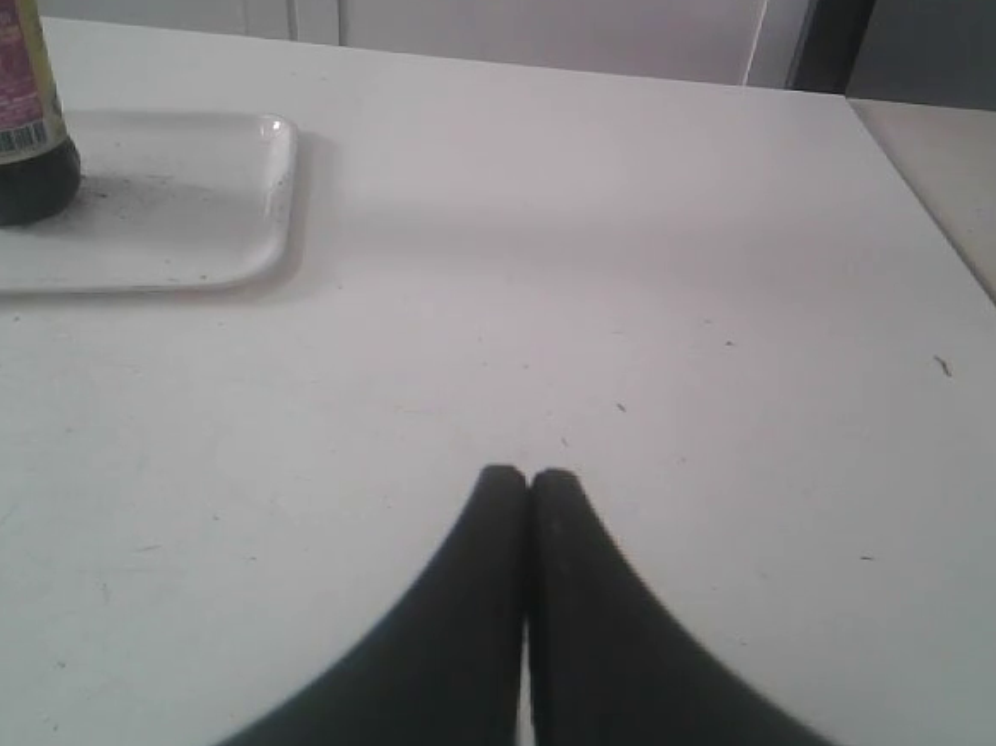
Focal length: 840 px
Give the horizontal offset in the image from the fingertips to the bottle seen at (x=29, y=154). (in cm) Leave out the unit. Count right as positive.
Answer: -23.9
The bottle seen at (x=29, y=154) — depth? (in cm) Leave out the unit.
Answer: 41.5
